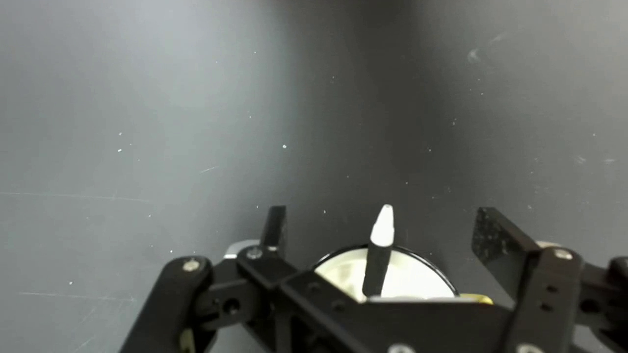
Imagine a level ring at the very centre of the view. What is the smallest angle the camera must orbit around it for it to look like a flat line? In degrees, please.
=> roughly 73°
